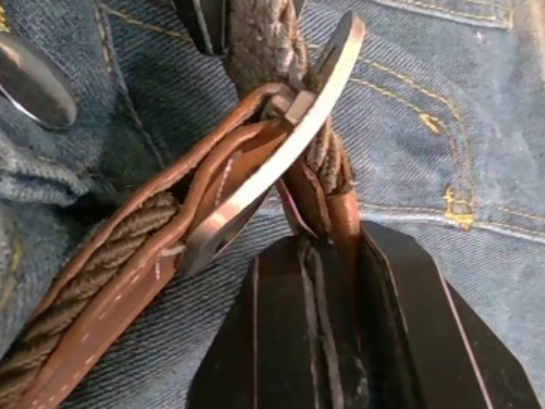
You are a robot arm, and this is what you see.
Input: What's nearer the camera in this picture, point 503,309 or point 353,327?
Output: Point 353,327 is closest.
Input: Pick the nearer of point 245,209 and point 136,3.
Output: That would be point 245,209.
Input: Could you tell me how far apart point 503,309 and the buckle @ 299,123 really are? Give it in centimeters. Roughly is fine.
Output: approx 14 centimetres
Input: What distance separates the buckle @ 299,123 from the camera? Give it in centimeters. Roughly is fine.
Output: 8 centimetres from the camera.
Input: camera to point 445,373 distance pls
Give it in centimeters. Roughly is fine.
Output: Depth: 6 centimetres.
